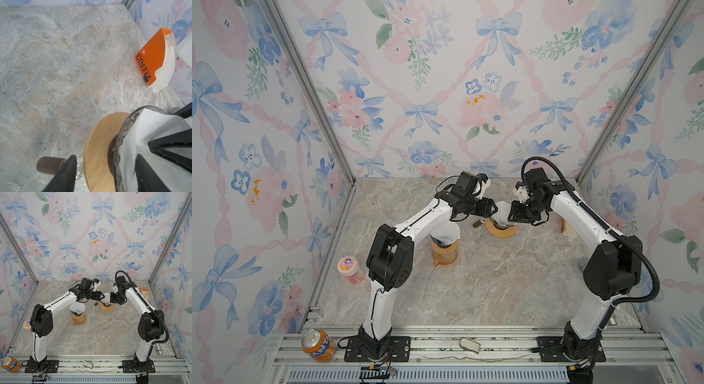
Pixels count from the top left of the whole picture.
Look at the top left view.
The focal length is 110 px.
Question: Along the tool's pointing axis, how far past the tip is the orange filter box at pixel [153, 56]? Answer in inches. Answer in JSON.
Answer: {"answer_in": 12.3}

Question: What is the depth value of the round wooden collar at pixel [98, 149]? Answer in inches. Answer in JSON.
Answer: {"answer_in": 5.5}

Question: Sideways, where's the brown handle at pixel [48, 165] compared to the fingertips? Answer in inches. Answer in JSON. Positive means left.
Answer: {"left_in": 3.3}

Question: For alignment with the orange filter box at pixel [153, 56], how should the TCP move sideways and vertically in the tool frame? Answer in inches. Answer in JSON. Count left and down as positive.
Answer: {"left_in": -6.3, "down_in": -1.7}

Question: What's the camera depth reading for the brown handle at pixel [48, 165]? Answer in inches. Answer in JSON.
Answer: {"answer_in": 6.3}

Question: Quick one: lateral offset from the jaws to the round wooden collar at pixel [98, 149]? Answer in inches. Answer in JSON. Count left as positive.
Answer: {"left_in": 0.4}

